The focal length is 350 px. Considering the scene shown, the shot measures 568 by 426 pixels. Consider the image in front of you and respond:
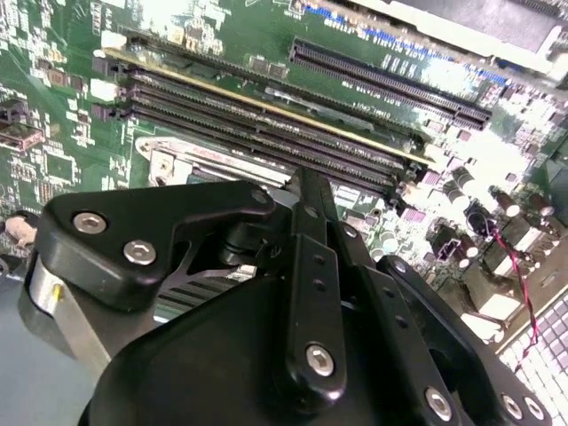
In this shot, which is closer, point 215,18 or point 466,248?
point 215,18

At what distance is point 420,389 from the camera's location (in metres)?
0.067

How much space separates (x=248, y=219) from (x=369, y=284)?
0.040 meters

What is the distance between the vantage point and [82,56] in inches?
6.30

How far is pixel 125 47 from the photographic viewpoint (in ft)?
0.458

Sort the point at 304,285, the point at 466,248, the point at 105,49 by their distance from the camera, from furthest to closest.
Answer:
1. the point at 466,248
2. the point at 105,49
3. the point at 304,285

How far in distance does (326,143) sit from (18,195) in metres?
0.183

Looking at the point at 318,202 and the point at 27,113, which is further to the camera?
the point at 27,113

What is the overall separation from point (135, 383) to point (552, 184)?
20.1cm

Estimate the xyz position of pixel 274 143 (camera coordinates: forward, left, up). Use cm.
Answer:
(17.1, 0.4, 3.2)

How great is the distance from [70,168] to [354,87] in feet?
0.514

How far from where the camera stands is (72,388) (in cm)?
19.0

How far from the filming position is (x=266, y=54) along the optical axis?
153 mm

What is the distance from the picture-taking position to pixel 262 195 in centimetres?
11.6

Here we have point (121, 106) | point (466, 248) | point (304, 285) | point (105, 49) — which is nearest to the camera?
point (304, 285)

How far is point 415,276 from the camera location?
12.2cm

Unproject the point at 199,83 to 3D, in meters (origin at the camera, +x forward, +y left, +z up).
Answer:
(0.129, 0.031, 0.047)

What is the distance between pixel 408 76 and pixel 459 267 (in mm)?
116

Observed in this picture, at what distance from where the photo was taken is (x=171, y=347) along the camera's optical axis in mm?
62

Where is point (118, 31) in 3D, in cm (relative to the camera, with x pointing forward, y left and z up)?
(15.3, 7.2, 7.9)

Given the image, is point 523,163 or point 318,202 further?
point 523,163

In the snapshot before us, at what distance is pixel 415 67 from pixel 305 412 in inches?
5.58

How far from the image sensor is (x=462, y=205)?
0.174m
